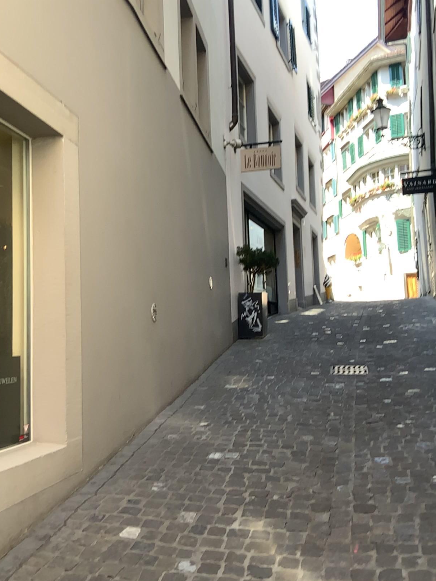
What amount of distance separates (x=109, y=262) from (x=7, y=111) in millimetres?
1199

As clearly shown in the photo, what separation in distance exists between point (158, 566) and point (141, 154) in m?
3.23

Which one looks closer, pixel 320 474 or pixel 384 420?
pixel 320 474

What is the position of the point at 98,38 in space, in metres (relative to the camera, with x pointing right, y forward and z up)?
(-0.80, 3.87, 1.70)

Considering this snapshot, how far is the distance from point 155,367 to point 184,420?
519 millimetres

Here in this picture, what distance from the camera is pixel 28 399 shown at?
320 cm

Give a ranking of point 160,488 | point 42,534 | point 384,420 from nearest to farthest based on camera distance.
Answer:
point 42,534, point 160,488, point 384,420

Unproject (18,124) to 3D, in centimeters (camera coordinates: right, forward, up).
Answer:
(-110, 316, 91)

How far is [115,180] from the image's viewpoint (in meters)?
4.03

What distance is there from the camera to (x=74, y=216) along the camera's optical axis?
3322 mm

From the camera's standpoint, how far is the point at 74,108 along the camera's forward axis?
11.3ft

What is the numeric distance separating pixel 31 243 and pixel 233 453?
1.81m

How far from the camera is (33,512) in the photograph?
2777 mm

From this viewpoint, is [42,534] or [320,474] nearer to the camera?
[42,534]

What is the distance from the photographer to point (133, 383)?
13.8ft

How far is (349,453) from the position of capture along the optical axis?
3561mm

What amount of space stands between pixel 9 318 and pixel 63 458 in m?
0.84

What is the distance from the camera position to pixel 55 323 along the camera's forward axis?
3239 millimetres

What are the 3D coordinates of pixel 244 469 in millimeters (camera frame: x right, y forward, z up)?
(157, 3417, -1062)

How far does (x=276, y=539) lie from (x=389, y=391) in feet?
8.48

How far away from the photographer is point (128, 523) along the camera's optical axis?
2.76 meters

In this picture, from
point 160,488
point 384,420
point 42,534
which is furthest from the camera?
point 384,420
